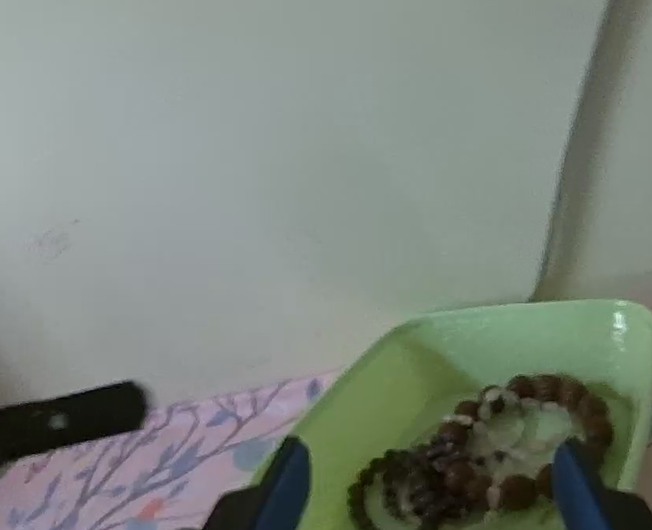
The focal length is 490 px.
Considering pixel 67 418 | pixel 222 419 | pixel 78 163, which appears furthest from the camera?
pixel 222 419

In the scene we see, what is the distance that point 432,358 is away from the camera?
0.300 metres

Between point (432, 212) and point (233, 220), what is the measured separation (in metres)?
0.138

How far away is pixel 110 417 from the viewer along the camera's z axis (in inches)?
6.71

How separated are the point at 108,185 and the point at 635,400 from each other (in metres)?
0.390

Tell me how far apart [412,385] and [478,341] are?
0.052m

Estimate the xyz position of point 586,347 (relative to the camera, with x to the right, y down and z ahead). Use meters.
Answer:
(0.135, 0.041, 0.225)

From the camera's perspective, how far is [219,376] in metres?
0.426

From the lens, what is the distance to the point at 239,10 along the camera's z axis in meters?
0.260

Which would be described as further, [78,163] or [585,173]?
[78,163]

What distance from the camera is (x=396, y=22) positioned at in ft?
0.763

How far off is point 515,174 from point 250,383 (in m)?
0.282

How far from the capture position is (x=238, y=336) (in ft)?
1.275

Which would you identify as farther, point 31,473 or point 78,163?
point 31,473

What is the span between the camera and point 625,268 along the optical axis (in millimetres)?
240

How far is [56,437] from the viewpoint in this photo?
0.514ft

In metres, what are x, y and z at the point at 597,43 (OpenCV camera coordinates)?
(0.126, -0.116, 0.195)

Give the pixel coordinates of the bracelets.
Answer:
(487, 459)
